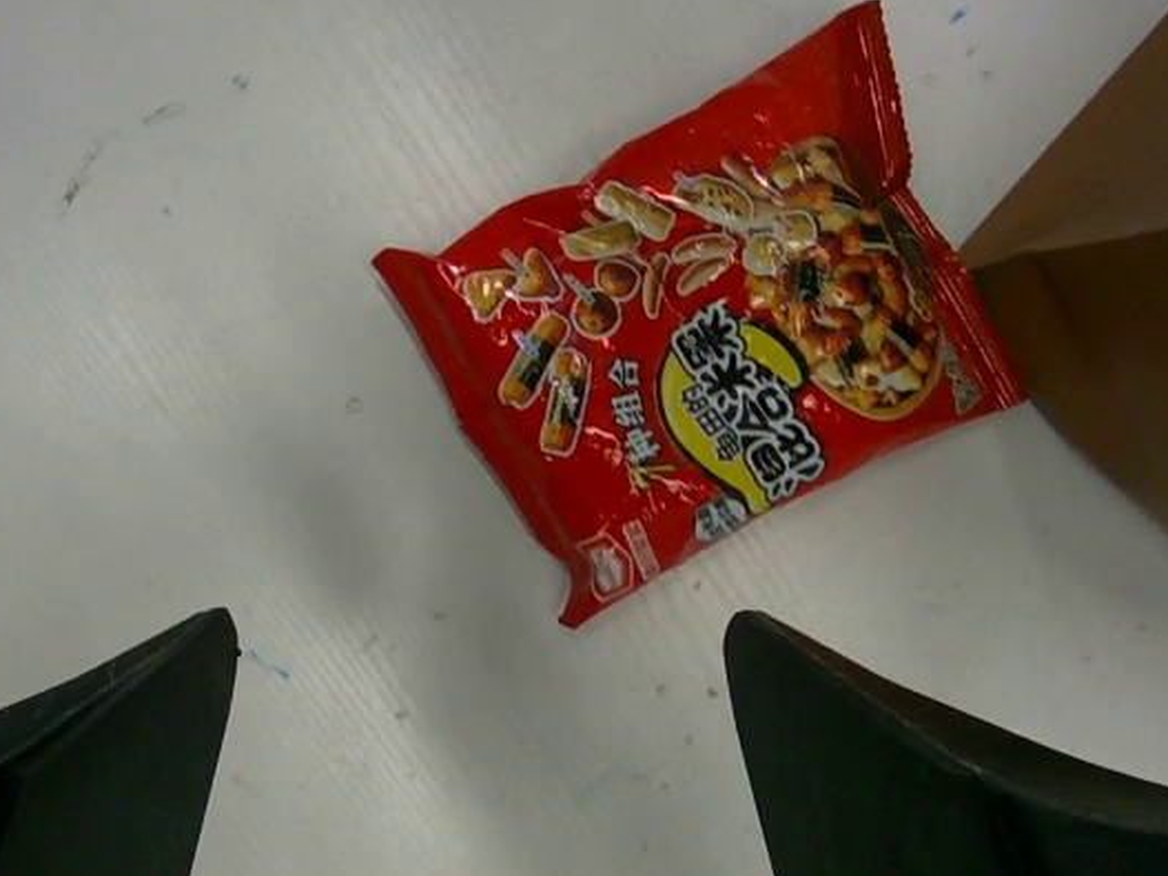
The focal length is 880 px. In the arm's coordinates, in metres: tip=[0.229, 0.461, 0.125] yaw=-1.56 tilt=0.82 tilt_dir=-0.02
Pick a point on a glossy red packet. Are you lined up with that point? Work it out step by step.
Glossy red packet: at (714, 404)
Spot straight below the gripper: (470, 569)
Gap right in the image ≈ 0.063 m
Gap up in the image ≈ 0.045 m
Image right, in the arm's axes = (cos(yaw), sin(yaw)) = (cos(-1.56), sin(-1.56)) = (0.011, -1.000)
Image up, in the arm's axes = (-sin(yaw), cos(yaw)) = (1.000, 0.011)
Move = gap right × image right + gap up × image up = 0.063 × (0.011, -1.000) + 0.045 × (1.000, 0.011) = (0.046, -0.063) m
Goal = tip + move = (0.229, 0.461) + (0.046, -0.063) = (0.275, 0.398) m
Length of the move = √(0.046² + (-0.063)²) = 0.078 m
Lined up (within 0.02 m)? 0.078 ≥ 0.02, so no
